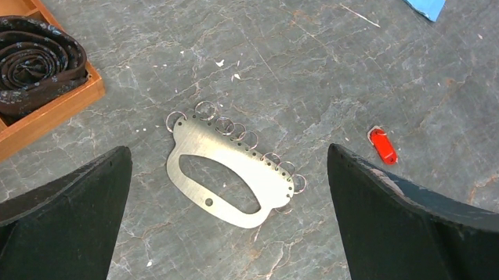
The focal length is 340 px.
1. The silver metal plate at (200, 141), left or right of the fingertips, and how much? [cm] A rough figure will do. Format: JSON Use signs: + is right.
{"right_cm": -3}
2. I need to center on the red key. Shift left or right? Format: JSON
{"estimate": "right"}
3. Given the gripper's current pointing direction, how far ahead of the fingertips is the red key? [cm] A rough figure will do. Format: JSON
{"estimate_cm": 17}
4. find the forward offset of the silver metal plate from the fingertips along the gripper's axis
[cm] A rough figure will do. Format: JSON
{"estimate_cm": 13}
